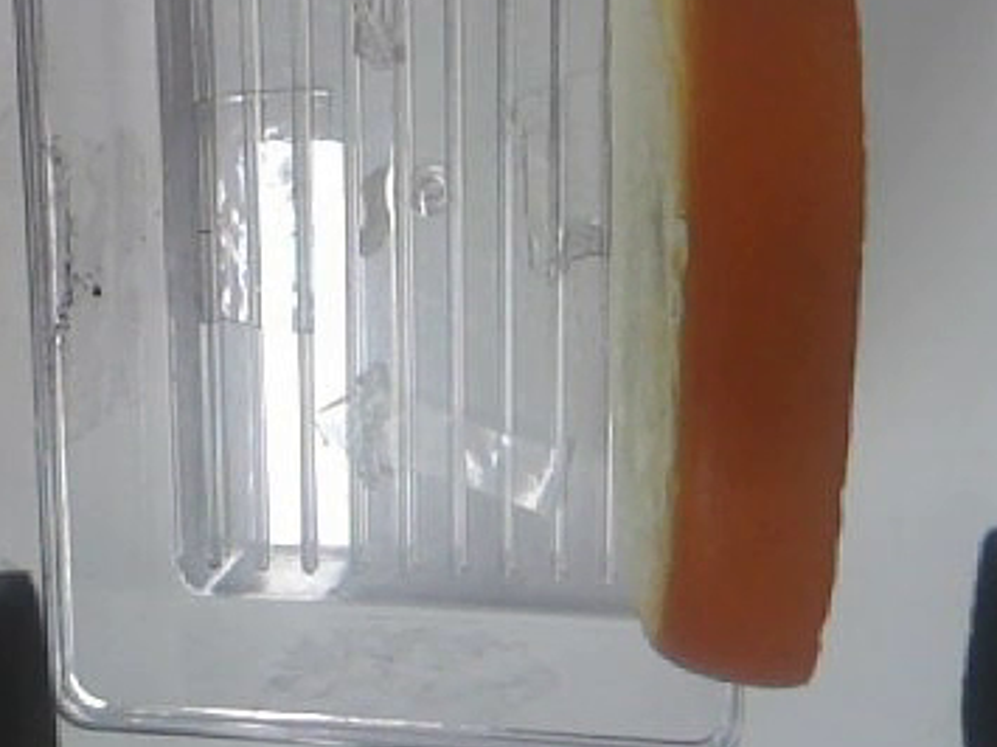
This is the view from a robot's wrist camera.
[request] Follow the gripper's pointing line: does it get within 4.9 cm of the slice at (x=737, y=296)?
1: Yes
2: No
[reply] 1
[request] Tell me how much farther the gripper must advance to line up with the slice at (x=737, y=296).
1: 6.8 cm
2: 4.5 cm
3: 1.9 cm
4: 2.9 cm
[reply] 2
